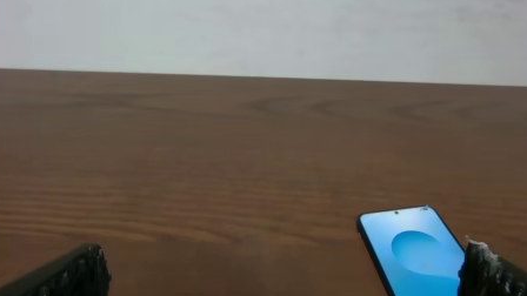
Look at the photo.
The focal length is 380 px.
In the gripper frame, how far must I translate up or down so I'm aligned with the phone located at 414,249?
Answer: 15.1 centimetres down
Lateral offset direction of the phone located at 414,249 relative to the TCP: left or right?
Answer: right
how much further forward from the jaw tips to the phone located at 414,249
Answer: 16.9 centimetres
